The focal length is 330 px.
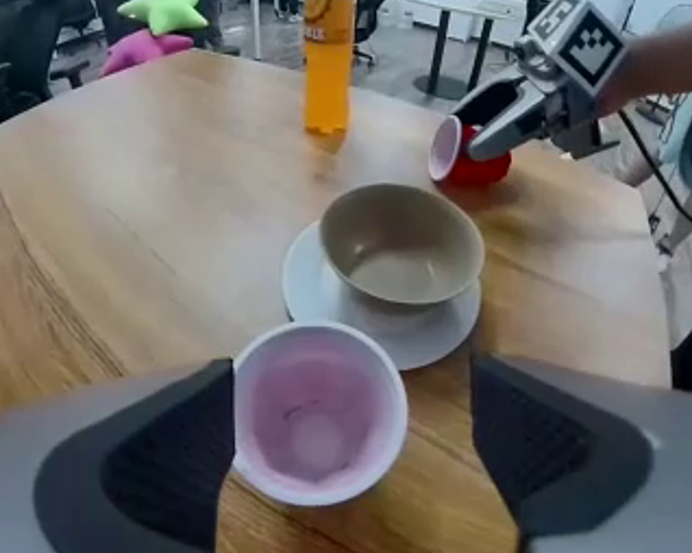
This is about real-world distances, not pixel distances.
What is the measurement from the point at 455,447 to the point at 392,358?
68 millimetres

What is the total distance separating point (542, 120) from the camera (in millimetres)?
261

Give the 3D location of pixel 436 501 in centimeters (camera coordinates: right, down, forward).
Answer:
(4.9, 13.0, 17.2)

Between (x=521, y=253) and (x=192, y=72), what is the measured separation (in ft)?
2.222

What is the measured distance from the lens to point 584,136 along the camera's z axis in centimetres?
27.6

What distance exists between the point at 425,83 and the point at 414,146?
270.9cm

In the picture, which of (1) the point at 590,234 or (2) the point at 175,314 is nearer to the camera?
(2) the point at 175,314

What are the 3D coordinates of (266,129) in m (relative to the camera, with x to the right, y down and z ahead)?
(-0.112, -0.199, 0.414)

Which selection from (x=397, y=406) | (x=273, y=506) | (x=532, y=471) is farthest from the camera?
(x=273, y=506)

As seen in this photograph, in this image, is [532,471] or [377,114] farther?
[377,114]

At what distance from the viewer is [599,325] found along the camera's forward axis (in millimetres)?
242

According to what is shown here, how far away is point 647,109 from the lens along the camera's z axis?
278.0 cm

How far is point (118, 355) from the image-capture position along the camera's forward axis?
0.700 ft

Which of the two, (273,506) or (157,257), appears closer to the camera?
(273,506)

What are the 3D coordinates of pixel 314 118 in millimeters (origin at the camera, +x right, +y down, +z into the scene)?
(-44, -209, 402)

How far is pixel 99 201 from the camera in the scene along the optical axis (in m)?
0.307

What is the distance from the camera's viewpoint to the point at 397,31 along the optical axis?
379.2 cm

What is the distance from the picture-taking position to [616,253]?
294 mm

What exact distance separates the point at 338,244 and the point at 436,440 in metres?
0.156

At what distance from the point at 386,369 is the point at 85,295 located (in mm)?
253

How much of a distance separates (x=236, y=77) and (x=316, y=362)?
23.48 inches

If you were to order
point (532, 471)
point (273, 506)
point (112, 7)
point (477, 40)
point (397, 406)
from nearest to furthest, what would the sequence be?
point (532, 471) < point (397, 406) < point (273, 506) < point (112, 7) < point (477, 40)

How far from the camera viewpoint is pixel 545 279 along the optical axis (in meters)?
0.273
